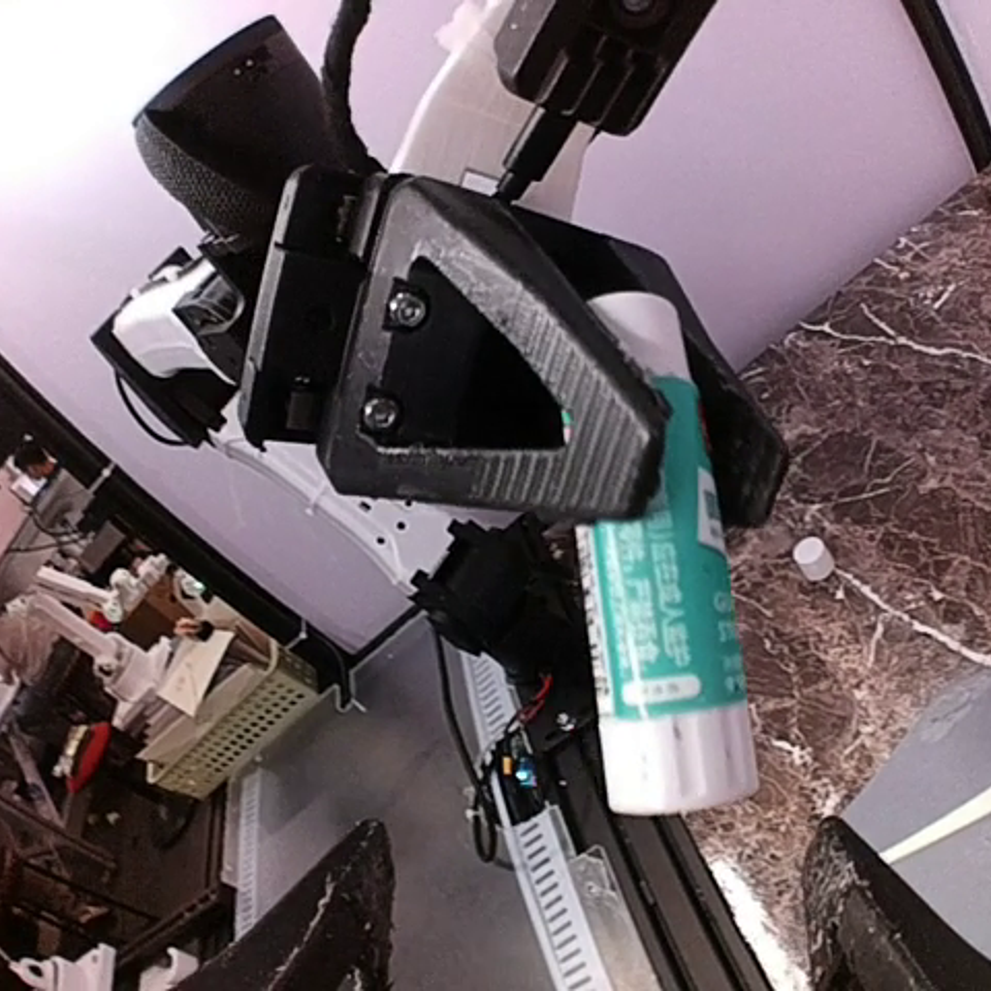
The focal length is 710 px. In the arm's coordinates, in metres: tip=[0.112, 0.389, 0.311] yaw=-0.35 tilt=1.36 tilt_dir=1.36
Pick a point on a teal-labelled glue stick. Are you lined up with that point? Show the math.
Teal-labelled glue stick: pixel (667, 661)
Going straight down, the gripper lands: below the picture
Gap right in the picture: about 0.019 m
Gap up in the picture: about 0.021 m
Picture right, in the arm's axes = (cos(yaw), sin(yaw)) = (cos(-0.35), sin(-0.35)) = (0.939, -0.343)
Picture up, in the arm's axes = (-sin(yaw), cos(yaw)) = (0.343, 0.939)
Move = gap right * picture right + gap up * picture up = 0.019 * (0.939, -0.343) + 0.021 * (0.343, 0.939) = (0.025, 0.013) m
Goal = tip + move = (0.112, 0.389) + (0.025, 0.013) = (0.137, 0.402) m
Distance to move = sqrt(0.025^2 + 0.013^2) = 0.028 m
Lined up (within 0.02 m)? 0.028 >= 0.02, so no
